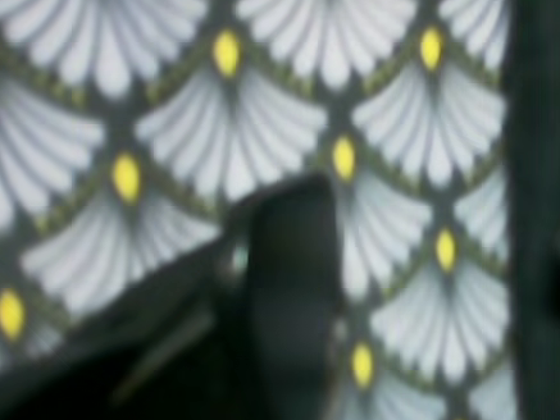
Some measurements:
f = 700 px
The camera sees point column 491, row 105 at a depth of 0.13 m.
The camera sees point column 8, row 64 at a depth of 0.13 m.
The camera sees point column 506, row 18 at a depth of 0.13 m.
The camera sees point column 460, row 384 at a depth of 0.14 m.
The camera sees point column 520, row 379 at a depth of 0.13 m.
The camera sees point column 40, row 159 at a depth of 0.13 m.
